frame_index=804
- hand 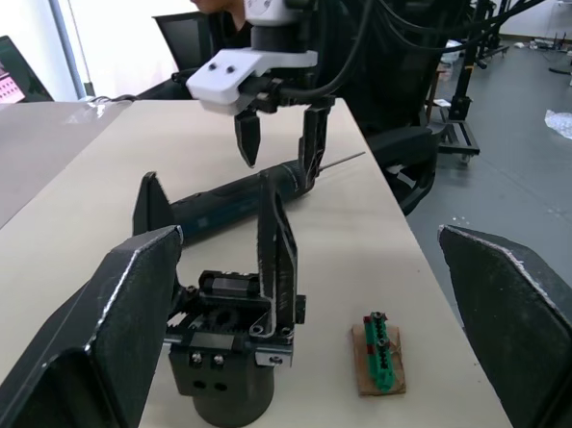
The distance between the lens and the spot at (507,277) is 7cm.
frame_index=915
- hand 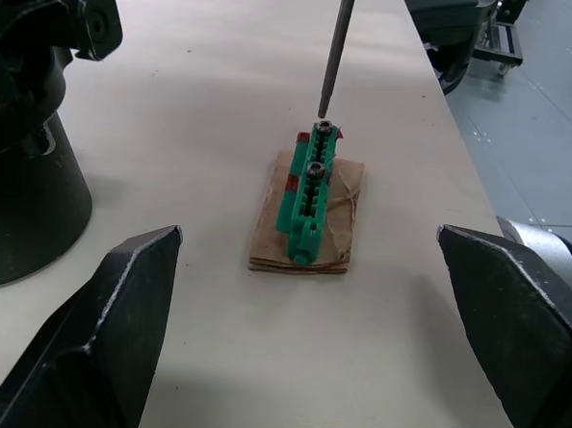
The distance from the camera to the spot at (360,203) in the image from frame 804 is 40cm.
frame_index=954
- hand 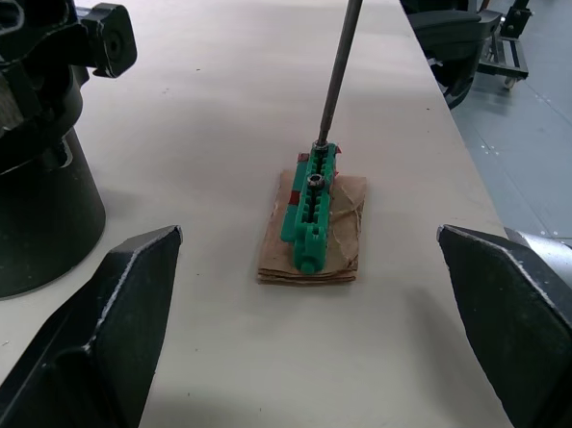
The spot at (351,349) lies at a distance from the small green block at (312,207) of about 4cm.
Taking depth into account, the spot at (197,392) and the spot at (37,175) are 6cm apart.
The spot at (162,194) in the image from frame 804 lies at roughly 16cm from the camera.
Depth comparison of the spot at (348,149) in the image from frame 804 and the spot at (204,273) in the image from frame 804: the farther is the spot at (348,149) in the image from frame 804.
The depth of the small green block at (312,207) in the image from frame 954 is 12cm.
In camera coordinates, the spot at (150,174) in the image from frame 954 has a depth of 14cm.
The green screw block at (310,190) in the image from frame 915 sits 12cm from the camera.
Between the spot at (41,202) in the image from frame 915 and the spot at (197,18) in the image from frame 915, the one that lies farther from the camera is the spot at (197,18) in the image from frame 915.
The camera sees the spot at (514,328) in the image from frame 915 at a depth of 7cm.
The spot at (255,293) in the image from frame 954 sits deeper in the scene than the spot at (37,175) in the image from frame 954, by 2cm.
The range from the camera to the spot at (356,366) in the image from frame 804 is 23cm.
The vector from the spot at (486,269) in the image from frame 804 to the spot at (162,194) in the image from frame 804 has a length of 13cm.
